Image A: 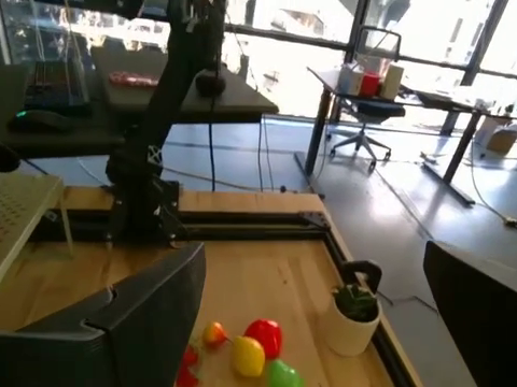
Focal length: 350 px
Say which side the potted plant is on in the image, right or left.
Right
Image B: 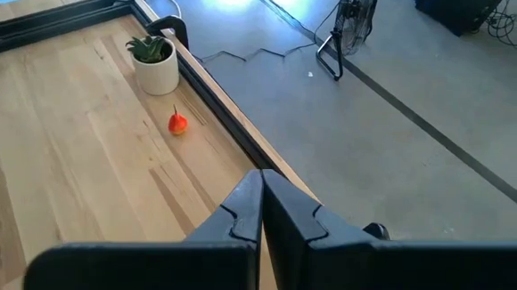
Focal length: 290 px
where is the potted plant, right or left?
Left
